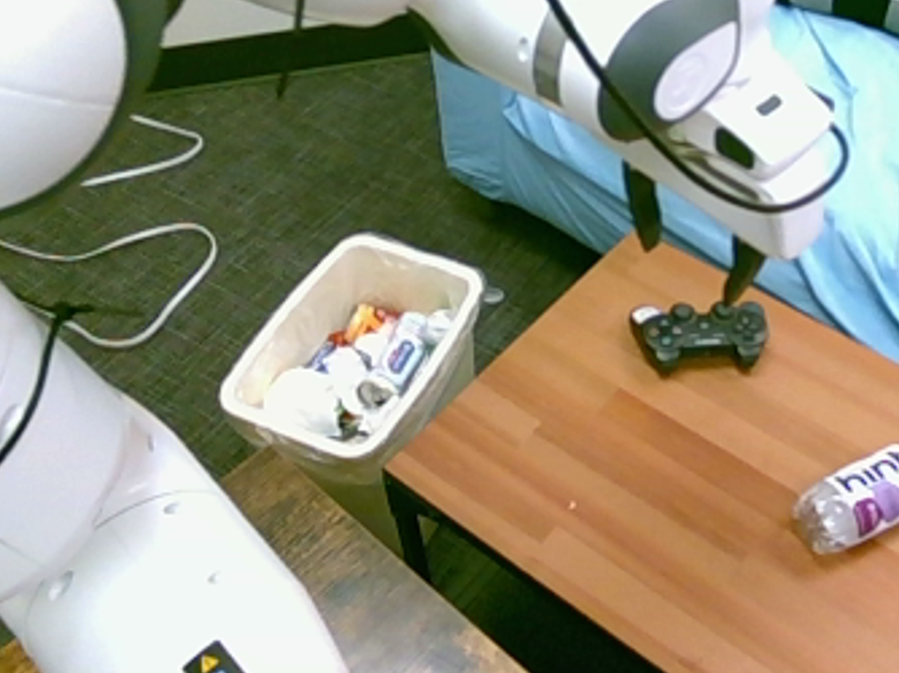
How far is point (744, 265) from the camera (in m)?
0.759
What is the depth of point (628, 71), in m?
0.543
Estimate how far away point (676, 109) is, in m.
0.571
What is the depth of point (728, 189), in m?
0.711
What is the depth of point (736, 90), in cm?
64.9
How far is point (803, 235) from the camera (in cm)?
68.9
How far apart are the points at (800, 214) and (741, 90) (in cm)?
9.0
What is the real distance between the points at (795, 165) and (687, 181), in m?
0.099
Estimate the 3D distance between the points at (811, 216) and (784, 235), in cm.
2.1
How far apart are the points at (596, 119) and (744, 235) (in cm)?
20.6
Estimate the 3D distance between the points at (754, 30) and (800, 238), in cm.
14.3
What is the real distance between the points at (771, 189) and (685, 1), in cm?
16.0
